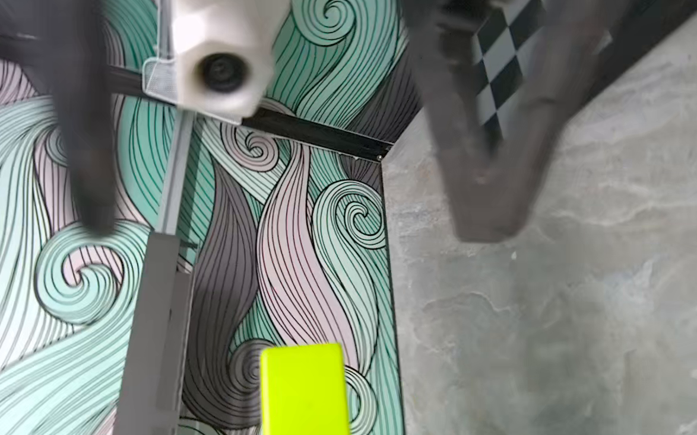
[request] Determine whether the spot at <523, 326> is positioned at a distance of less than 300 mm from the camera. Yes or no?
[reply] no
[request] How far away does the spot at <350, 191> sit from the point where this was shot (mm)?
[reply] 813 mm
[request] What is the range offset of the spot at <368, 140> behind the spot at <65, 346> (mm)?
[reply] 378 mm
